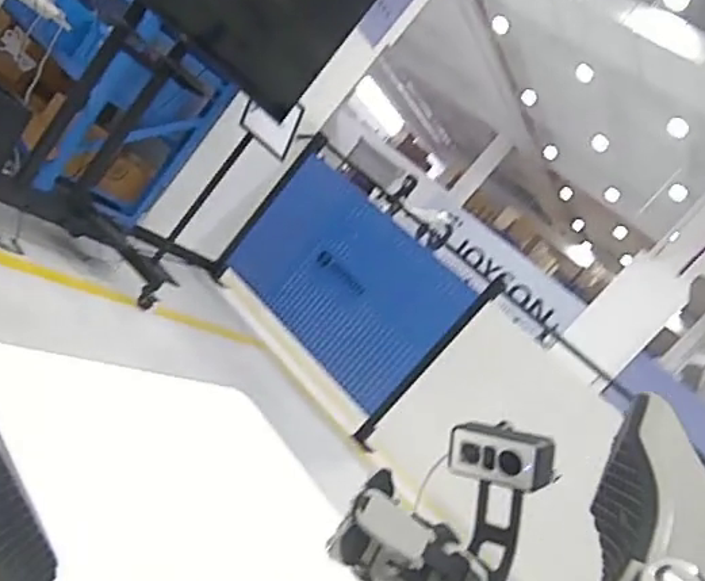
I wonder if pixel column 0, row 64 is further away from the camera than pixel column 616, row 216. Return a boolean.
False
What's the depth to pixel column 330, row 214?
About 3.99 m
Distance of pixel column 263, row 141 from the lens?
About 3.29 m
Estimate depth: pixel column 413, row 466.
About 3.49 m
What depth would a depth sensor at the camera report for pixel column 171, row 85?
About 3.24 m
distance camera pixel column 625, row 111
About 6.26 m
